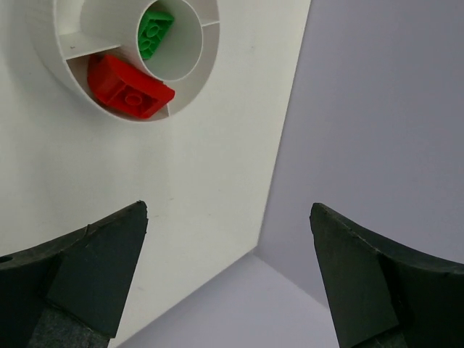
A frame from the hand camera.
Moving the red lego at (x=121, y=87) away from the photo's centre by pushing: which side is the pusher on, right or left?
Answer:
right
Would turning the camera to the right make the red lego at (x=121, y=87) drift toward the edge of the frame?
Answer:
yes
